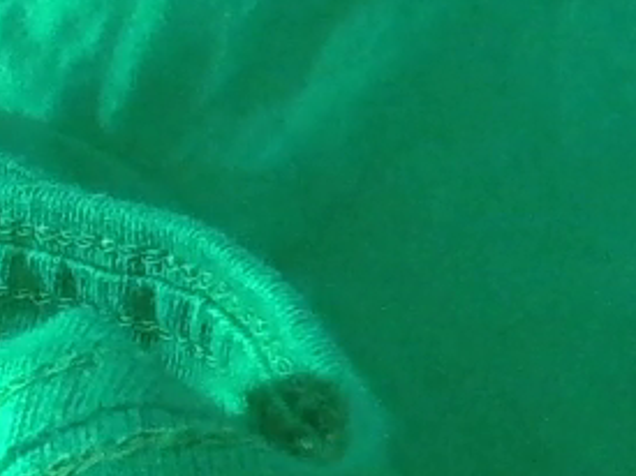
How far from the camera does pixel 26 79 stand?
0.617 feet

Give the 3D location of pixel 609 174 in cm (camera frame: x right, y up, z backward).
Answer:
(5.8, 1.3, -18.9)

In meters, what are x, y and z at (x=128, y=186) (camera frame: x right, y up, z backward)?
(-0.038, 0.010, -0.179)

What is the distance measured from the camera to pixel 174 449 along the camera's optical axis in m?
0.065

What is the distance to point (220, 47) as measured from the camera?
19.3cm

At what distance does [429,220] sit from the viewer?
0.183m

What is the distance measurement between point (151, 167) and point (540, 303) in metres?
0.081

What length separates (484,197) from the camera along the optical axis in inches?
7.33

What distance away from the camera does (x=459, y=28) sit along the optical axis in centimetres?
20.0

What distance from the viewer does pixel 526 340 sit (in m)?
0.175

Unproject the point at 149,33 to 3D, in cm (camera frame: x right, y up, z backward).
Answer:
(-3.6, 4.4, -19.3)

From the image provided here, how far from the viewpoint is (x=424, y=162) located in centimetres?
18.8

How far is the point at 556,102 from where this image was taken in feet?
0.641

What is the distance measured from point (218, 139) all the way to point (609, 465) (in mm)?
96

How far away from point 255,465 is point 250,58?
137mm

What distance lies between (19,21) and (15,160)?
40 millimetres
